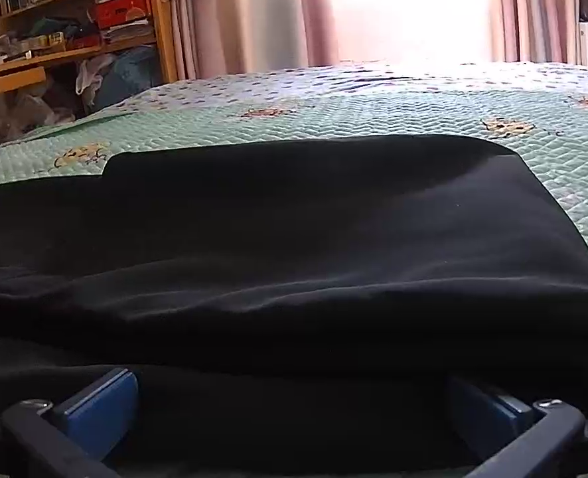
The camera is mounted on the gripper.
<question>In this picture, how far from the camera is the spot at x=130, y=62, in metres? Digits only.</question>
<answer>2.188</answer>
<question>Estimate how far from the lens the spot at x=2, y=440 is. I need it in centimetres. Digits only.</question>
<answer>7.6</answer>
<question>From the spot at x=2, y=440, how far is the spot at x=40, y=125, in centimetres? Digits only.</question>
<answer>233.3</answer>
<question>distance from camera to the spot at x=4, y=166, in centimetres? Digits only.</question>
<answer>67.7</answer>
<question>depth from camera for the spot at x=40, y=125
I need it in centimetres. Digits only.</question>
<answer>203.9</answer>
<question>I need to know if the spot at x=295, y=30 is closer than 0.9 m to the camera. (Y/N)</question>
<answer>N</answer>
